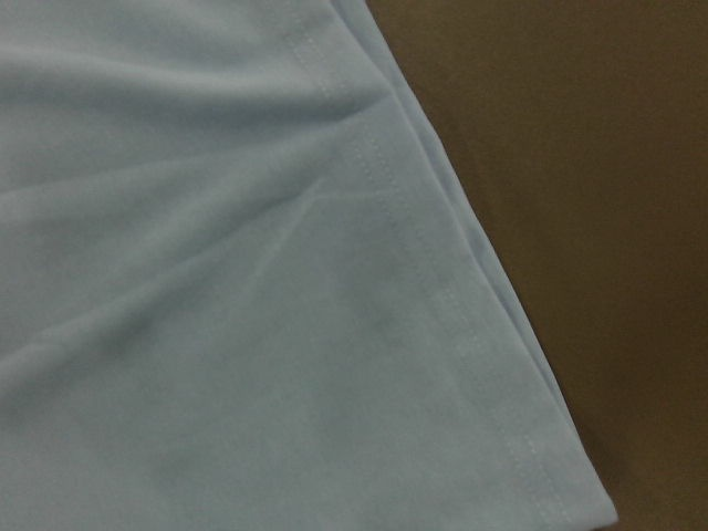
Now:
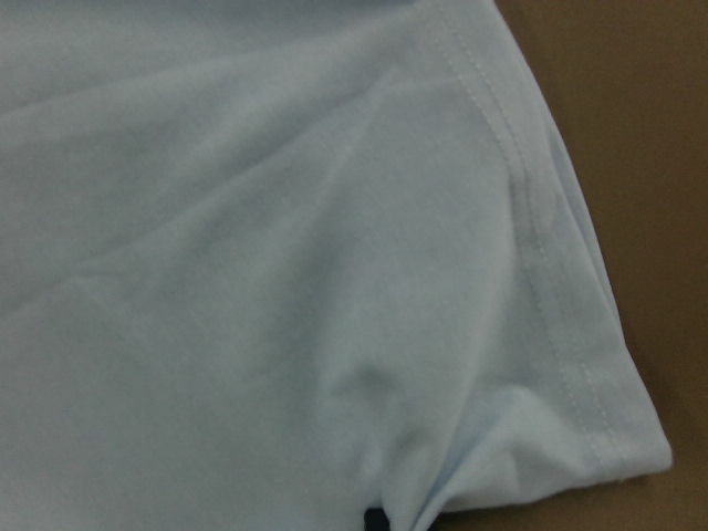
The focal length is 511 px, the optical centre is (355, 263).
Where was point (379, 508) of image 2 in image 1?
out of view
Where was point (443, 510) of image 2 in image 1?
out of view
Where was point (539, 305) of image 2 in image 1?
[482, 385]
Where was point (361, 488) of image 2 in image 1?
out of view
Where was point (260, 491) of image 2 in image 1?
out of view
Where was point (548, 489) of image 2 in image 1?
out of view
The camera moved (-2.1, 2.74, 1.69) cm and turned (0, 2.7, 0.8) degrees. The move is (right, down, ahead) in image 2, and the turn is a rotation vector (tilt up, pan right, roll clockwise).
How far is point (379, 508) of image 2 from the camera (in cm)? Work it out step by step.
Match in image 1: out of view, so can't triangulate
Estimated depth ≈ 15.2 cm
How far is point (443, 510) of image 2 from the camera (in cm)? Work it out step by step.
Match in image 1: out of view, so can't triangulate
Estimated depth ≈ 14.8 cm
